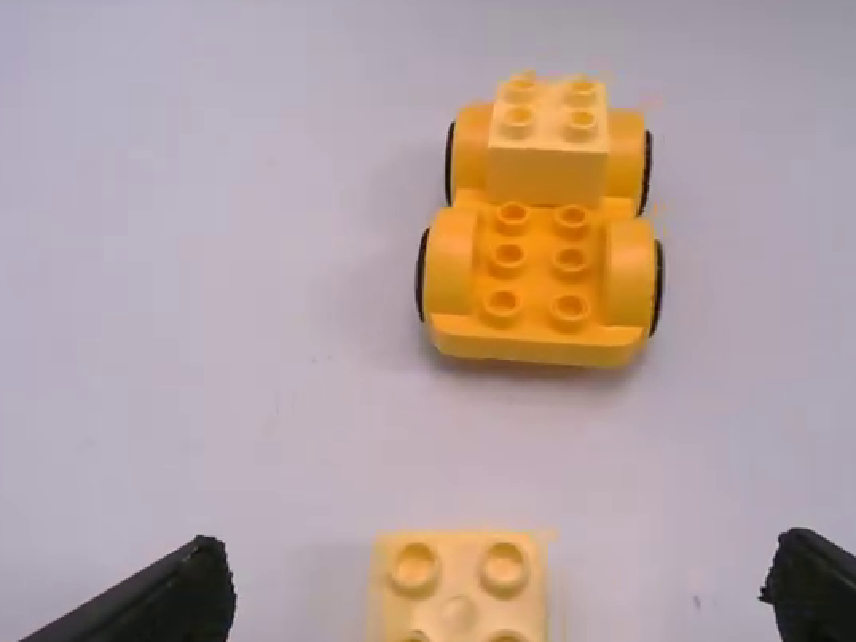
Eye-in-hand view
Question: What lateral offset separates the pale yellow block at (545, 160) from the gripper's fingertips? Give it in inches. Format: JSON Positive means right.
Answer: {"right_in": 0.5}

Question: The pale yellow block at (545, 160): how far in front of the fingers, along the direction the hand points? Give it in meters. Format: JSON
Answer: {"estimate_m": 0.098}

